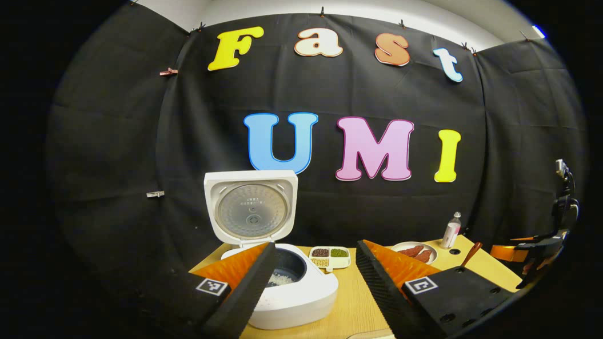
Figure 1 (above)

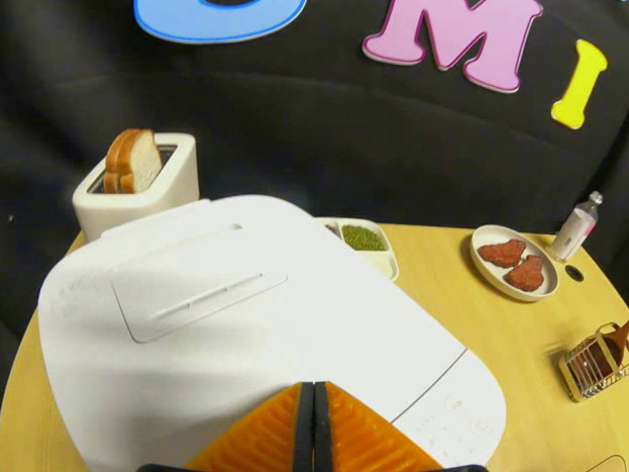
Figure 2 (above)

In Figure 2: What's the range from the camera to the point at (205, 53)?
40.7 centimeters.
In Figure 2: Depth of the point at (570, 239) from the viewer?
56.0 centimeters.
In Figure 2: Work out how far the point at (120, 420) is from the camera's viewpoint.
11.2 centimeters.
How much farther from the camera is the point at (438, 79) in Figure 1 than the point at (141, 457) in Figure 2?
53.5 centimeters.
